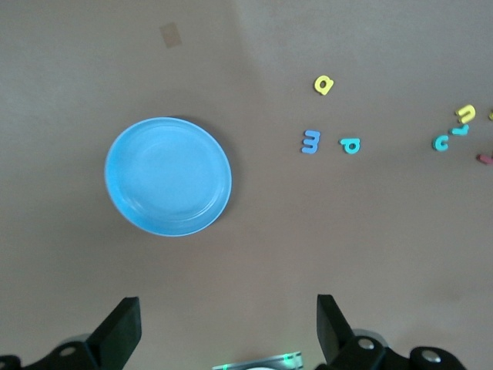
Input: What's the distance from the claw tips to the blue plate seen at <168, 171>? Roughly is fine. Write numbers in words.
Output: thirty-six centimetres
